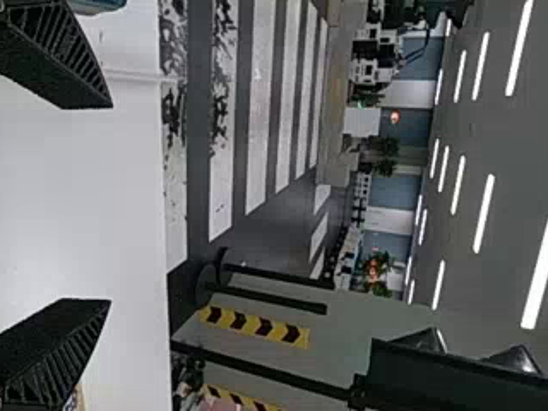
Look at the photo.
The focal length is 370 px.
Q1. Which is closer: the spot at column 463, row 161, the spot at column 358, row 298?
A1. The spot at column 358, row 298

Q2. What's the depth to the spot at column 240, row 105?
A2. 291 cm

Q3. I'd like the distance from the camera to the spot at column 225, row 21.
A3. 247 cm

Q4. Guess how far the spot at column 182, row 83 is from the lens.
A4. 206 cm

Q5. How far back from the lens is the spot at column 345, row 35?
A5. 698 cm

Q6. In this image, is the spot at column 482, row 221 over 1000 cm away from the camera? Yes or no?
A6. No

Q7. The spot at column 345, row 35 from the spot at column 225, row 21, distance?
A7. 517 cm

